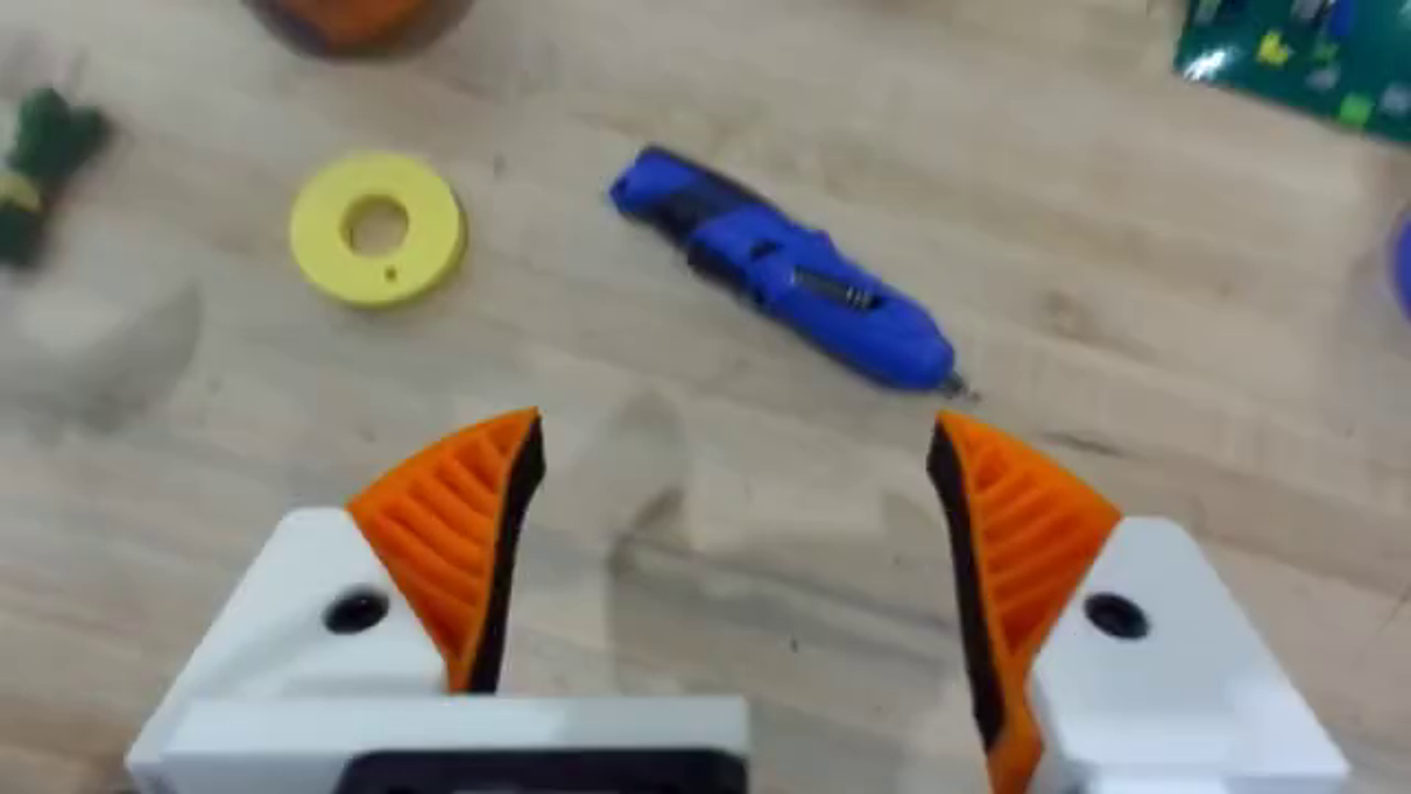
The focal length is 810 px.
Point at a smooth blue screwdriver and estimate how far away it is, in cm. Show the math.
Location: (785, 270)
Edges: (767, 317), (821, 233)
Span in the image = sqrt((821 - 767)**2 + (317 - 233)**2) = 100 px
Real span ~ 5.3 cm
Distance from the camera = focal length * real span / span in the image = 810 * 5.3 / 100 = 42.9 cm
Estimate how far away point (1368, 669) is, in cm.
43.9
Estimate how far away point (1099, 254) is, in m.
0.48
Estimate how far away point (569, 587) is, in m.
0.42
